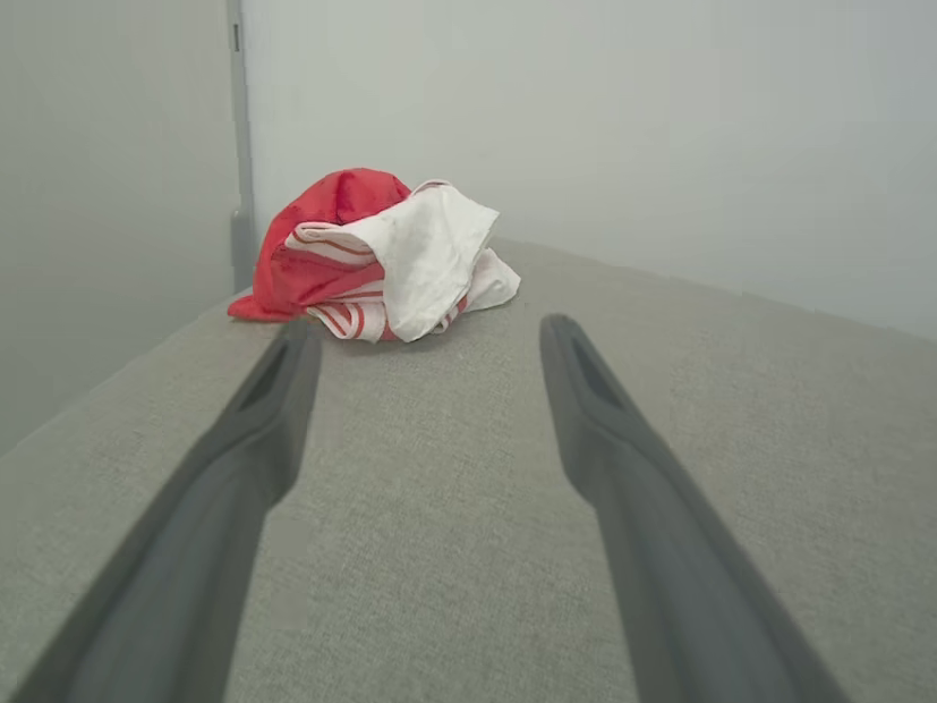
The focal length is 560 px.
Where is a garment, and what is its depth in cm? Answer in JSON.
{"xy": [384, 273], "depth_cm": 32.8}
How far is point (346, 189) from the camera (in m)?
0.402
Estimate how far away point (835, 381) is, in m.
0.366
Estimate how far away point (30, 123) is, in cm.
56.3
